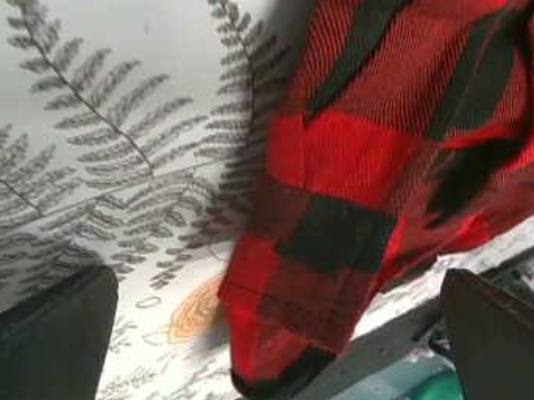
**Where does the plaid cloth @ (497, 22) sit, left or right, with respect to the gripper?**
Right

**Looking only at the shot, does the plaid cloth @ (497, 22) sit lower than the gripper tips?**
No

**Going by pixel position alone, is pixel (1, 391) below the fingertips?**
Yes

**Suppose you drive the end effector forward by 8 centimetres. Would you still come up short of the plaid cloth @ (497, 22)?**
No

